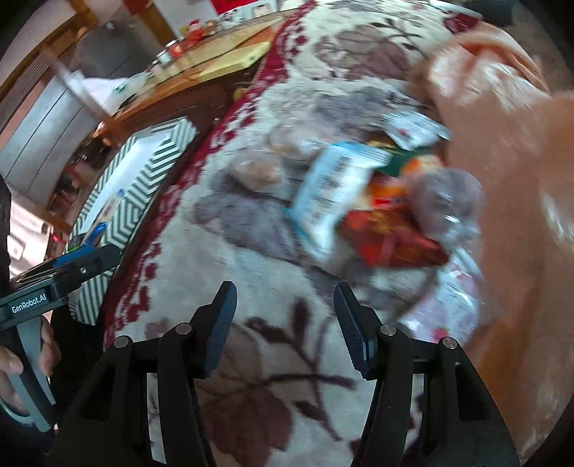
Estimate the distance that separates the blanket near (251, 359) and the point at (460, 269). Answer in cm. Return JSON. -> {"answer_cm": 16.6}
what is distance of the blanket near (251, 359) to the camera
Answer in cm. Return JSON. -> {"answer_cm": 14.8}
Depth check: which is nearer the camera, the point at (257, 371) or the point at (454, 336)? Return JSON. -> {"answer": "point at (454, 336)"}
